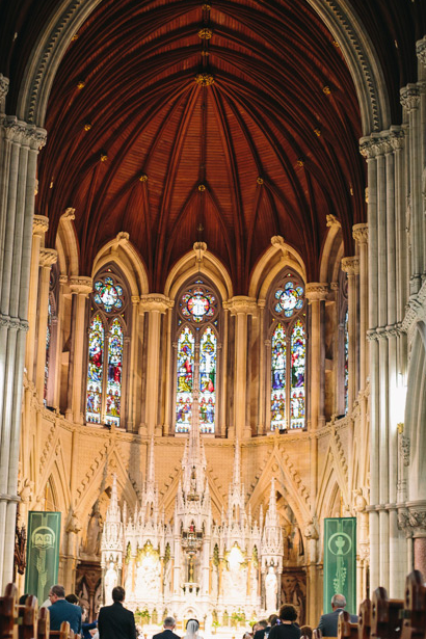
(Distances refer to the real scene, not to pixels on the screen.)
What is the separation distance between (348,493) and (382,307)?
28.8 feet

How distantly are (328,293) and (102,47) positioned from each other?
10.8m

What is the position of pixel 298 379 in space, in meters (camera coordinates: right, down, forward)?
(2.82, 1.98, 37.97)

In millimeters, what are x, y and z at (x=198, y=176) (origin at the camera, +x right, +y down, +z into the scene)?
(-486, -4934, 39826)

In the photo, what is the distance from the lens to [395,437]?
25.0m

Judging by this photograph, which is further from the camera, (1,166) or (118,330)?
(118,330)

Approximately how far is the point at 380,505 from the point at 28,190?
10782 millimetres

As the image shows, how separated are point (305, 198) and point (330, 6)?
1091cm

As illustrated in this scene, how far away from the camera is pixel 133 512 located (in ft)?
117

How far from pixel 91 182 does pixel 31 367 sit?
27.6ft

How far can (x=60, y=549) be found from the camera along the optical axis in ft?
115

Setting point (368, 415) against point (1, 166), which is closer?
point (1, 166)

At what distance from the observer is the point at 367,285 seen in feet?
106

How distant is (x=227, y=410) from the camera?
38687 mm

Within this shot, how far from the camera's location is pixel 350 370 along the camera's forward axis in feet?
112

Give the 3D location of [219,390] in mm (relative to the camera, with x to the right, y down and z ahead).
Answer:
(228, 2393, 39009)

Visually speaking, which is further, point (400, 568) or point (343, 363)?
point (343, 363)

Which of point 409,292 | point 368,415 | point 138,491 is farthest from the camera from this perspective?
point 138,491

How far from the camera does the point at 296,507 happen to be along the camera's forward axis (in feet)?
118

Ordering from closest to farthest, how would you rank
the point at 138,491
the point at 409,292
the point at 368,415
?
the point at 409,292 → the point at 368,415 → the point at 138,491

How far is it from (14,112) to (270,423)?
15.3 m

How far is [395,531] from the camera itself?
2437cm

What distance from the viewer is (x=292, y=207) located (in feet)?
127
